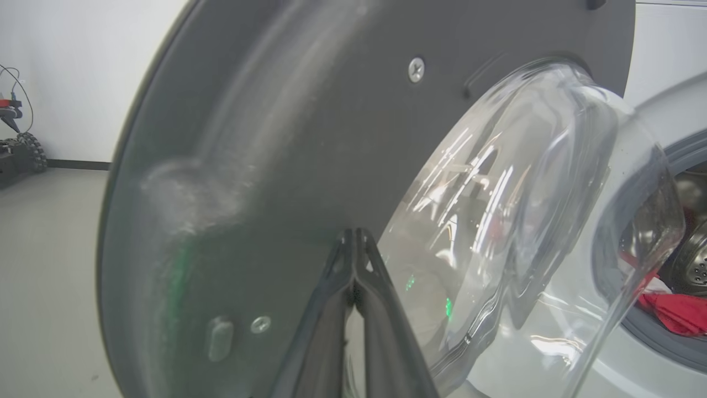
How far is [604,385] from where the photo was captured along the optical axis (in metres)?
0.42

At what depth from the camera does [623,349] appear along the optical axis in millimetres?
405

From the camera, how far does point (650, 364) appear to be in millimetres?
386
